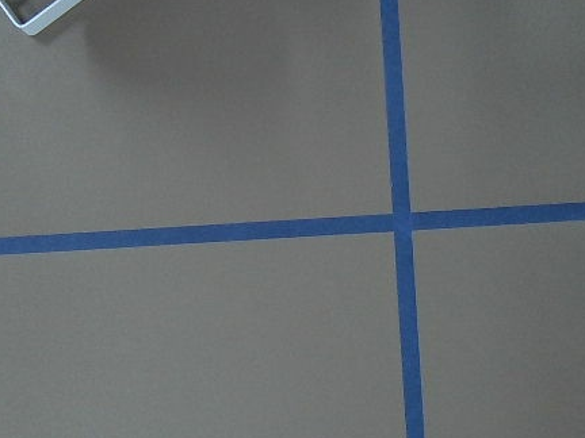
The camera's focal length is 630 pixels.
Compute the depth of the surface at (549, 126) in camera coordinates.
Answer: Looks like 35.4 cm.
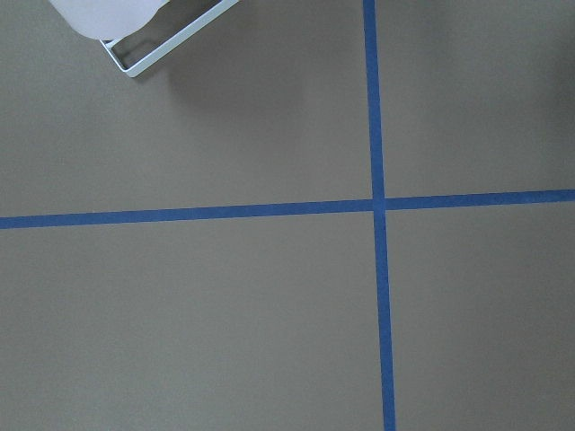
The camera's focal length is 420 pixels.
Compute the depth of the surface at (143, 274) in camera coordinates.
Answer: Looks like 36.1 cm.
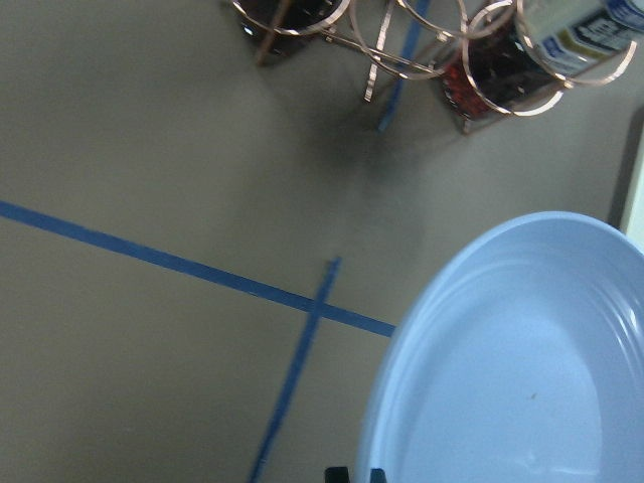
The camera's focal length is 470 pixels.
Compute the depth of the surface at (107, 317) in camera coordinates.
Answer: Looks like 31.0 cm.
